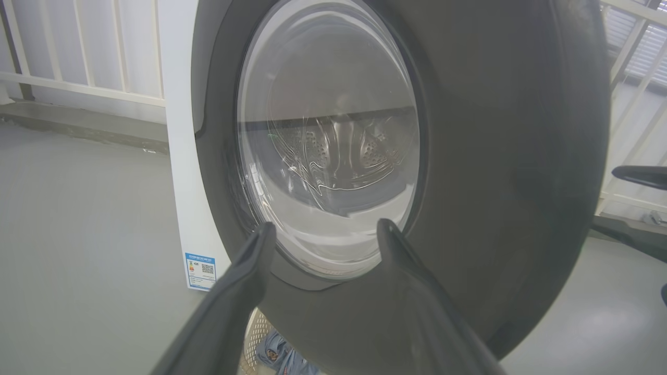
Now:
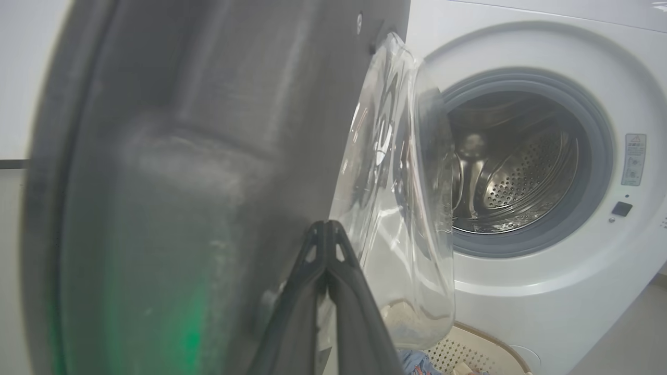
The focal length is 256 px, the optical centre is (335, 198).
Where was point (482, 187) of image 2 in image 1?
[354, 146]
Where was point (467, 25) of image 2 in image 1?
out of view
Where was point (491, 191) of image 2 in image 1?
[362, 150]
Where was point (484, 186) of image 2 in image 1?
[356, 145]
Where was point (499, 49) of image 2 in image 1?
out of view
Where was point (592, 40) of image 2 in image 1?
out of view
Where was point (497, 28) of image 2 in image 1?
out of view
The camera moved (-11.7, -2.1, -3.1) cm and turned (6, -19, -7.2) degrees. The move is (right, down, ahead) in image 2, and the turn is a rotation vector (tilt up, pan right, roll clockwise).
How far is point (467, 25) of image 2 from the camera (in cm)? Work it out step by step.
Same point in image 1: out of view, so can't triangulate
Depth by eye ≈ 39.0 cm
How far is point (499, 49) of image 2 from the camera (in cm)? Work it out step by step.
Same point in image 1: out of view, so can't triangulate
Depth by eye ≈ 40.2 cm
